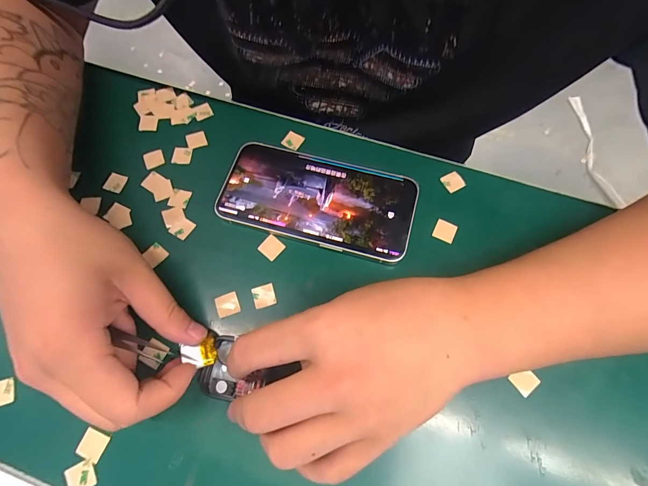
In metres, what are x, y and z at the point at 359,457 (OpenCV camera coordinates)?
(0.018, 0.106, 0.168)

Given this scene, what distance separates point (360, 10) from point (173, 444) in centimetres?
29.1

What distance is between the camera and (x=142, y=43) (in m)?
1.335

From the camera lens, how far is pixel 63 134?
0.787ft

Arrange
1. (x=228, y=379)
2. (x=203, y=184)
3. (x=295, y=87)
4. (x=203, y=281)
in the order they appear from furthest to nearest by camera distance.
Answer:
(x=295, y=87), (x=203, y=184), (x=203, y=281), (x=228, y=379)

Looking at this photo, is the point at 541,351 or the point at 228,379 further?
the point at 228,379

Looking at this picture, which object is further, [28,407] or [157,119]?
[157,119]

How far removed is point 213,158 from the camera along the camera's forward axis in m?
0.281

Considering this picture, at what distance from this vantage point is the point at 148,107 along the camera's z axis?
302 mm

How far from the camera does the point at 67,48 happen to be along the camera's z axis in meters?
0.272

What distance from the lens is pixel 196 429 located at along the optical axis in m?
0.213

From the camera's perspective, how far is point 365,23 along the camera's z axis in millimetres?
221

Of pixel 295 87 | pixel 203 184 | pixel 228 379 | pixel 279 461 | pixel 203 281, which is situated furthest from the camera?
pixel 295 87

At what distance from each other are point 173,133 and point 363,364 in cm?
25.0

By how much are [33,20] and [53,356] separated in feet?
0.827

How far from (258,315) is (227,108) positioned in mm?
188

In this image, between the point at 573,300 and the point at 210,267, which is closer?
the point at 573,300

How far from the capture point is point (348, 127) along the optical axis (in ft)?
1.054

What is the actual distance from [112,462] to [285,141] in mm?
251

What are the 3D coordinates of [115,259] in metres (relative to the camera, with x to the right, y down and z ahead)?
(-0.115, 0.009, 0.189)

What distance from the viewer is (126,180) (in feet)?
0.906

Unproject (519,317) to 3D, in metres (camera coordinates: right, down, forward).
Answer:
(0.104, 0.039, 0.181)

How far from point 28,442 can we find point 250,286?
16.0 cm
